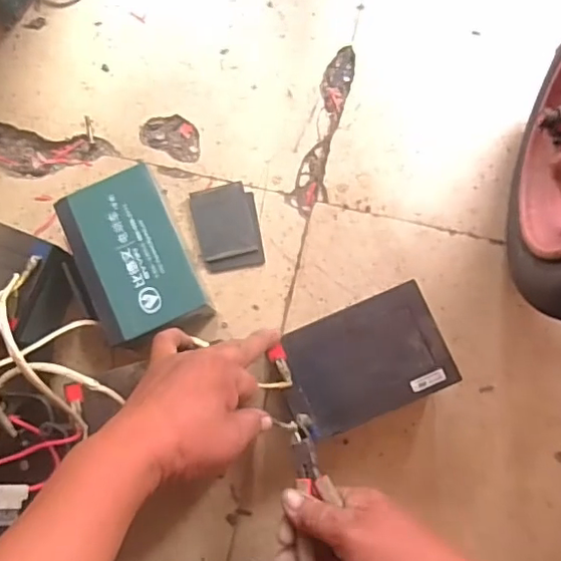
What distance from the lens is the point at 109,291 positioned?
1.714ft

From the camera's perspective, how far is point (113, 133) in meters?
0.64

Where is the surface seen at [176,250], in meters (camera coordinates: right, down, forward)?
(-0.097, -0.028, 0.530)

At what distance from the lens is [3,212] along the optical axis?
63.0cm

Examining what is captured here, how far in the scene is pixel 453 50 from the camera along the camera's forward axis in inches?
26.10

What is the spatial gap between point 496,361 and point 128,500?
409 millimetres

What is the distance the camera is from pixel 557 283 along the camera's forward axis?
46.0 cm

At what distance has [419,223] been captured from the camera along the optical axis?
0.63 metres

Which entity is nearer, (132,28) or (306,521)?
(306,521)

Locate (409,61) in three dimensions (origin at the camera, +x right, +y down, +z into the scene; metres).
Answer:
(0.144, -0.246, 0.665)

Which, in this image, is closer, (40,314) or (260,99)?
(40,314)

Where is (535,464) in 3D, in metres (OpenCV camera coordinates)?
(0.254, 0.184, 0.601)

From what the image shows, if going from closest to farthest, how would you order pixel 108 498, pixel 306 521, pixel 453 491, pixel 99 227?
1. pixel 108 498
2. pixel 306 521
3. pixel 99 227
4. pixel 453 491

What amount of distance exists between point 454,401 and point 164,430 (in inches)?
13.31

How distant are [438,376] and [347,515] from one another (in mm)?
154

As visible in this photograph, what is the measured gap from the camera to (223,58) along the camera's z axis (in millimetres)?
658

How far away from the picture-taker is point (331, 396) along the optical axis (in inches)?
20.27

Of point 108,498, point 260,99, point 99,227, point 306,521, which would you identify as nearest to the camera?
point 108,498

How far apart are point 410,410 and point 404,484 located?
0.238 feet

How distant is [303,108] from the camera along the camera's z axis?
2.125 feet

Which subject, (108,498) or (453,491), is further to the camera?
(453,491)

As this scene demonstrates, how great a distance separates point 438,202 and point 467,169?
0.05m

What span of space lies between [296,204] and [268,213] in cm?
3.2
